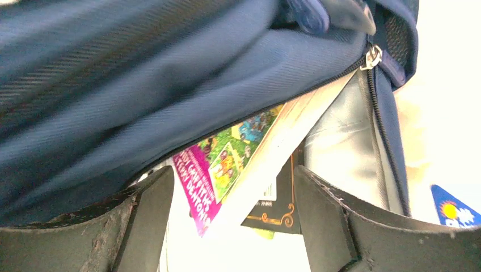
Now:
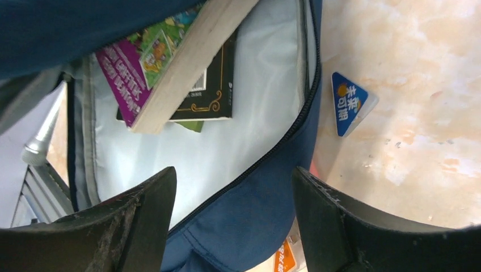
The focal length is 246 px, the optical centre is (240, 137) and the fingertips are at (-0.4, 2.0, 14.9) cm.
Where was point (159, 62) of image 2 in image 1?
[226, 175]
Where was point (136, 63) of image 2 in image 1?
[205, 171]
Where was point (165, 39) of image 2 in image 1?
[232, 153]
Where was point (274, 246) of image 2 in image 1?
out of view
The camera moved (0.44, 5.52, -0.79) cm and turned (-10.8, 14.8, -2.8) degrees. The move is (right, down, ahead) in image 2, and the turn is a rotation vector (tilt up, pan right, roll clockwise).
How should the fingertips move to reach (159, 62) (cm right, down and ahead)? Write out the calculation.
Same point in image 1: (226, 175)
Lens distortion: small
With the camera's turn undone = (226, 175) rotated by (10.8, -14.8, 2.8) degrees = (159, 126)
Disparity in y = 126 - 62 = 64 px
Pixels from centre = 126 - 137 = -11 px
Depth = (focal length * move down - pixels from centre * move ahead) / disparity = (246 * 5.52 - (-11) * (-0.79)) / 64 = (1357.92 - 8.69) / 64 = 1349.23 / 64 = 21.1 cm
Right of the camera ~ -7.1 cm
Down from the camera ~ -6.5 cm
From the fingertips = (right, down, depth) - fingertips = (-7.1, -6.5, 21.1) - (-0.4, 2.0, 14.9) = (-6.7, -8.5, 6.2) cm
Between the fingers? no
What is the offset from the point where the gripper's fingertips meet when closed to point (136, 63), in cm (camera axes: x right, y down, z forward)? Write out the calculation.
Same point in image 1: (205, 171)
Lens distortion: small
With the camera's turn undone = (205, 171) rotated by (10.8, -14.8, 2.8) degrees = (136, 121)
Disparity in y = 121 - 63 = 58 px
Pixels from centre = 121 - 137 = -16 px
Depth = (focal length * move down - pixels from centre * move ahead) / disparity = (246 * 5.52 - (-16) * (-0.79)) / 58 = (1357.92 - 12.64) / 58 = 1345.28 / 58 = 23.2 cm
Right of the camera ~ -10.0 cm
Down from the camera ~ -7.1 cm
From the fingertips = (right, down, depth) - fingertips = (-10.0, -7.1, 23.2) - (-0.4, 2.0, 14.9) = (-9.6, -9.1, 8.3) cm
Between the fingers? no
